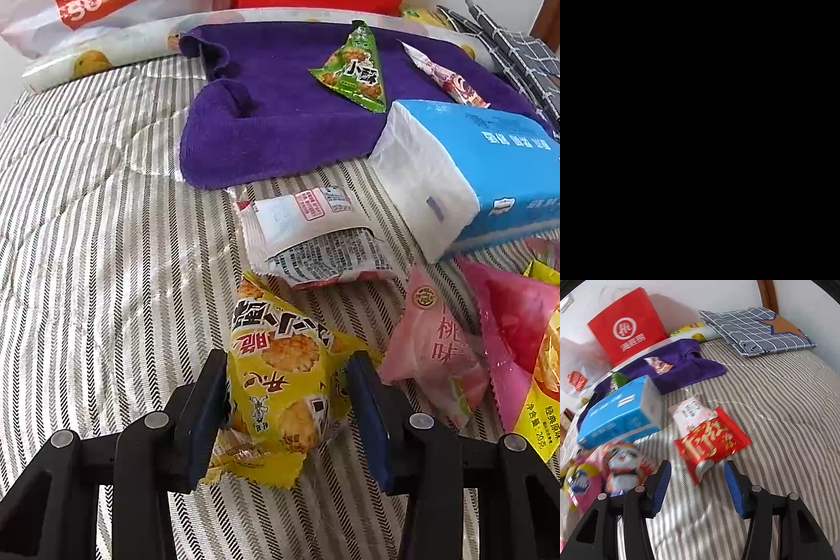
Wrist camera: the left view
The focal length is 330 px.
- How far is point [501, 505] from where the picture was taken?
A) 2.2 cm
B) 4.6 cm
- B
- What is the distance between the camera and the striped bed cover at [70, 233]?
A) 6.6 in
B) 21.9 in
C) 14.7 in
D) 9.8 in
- A
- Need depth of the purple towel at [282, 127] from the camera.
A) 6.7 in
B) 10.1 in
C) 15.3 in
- A
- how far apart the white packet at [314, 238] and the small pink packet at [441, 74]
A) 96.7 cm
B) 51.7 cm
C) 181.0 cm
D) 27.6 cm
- D
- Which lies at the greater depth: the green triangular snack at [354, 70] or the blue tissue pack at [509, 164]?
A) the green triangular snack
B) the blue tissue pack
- A
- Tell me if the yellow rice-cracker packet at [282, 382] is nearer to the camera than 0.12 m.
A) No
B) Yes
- B
